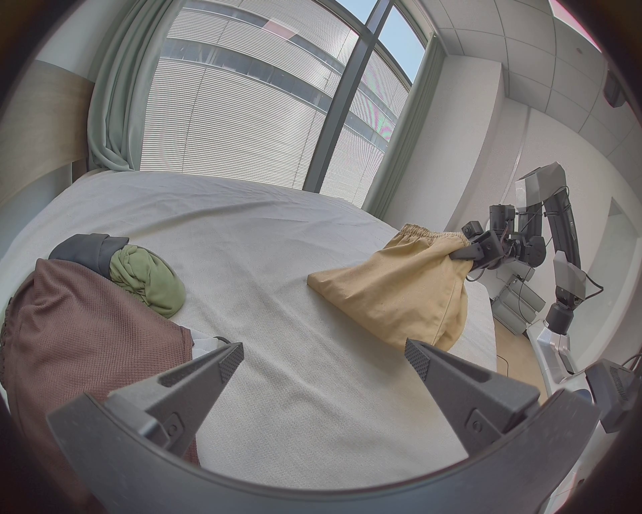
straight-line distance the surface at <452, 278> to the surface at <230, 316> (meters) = 0.32
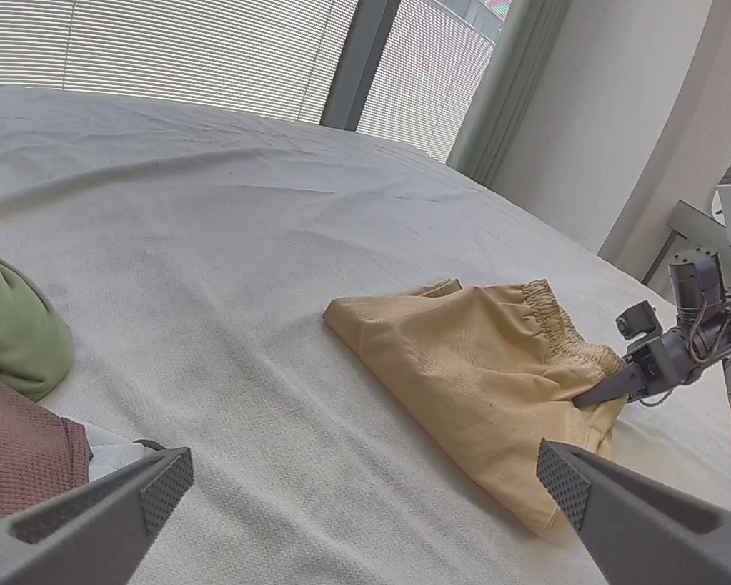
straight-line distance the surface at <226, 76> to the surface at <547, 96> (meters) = 1.74
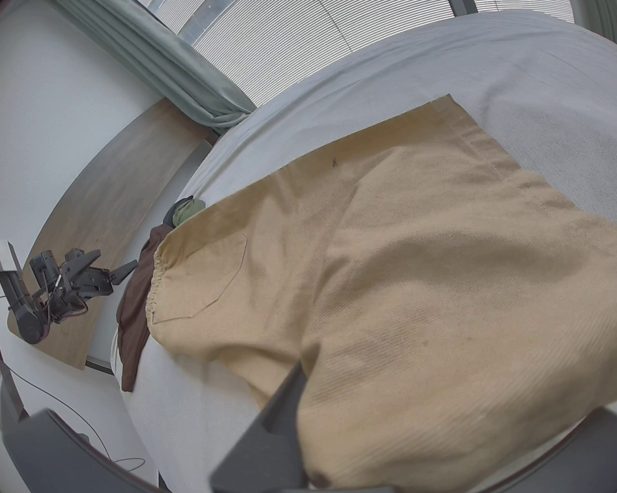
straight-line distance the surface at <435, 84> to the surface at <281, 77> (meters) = 1.13
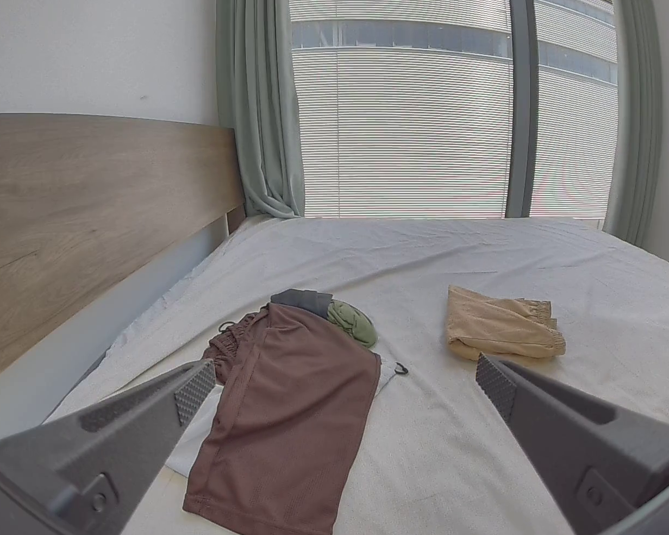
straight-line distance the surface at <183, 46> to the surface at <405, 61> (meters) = 1.11
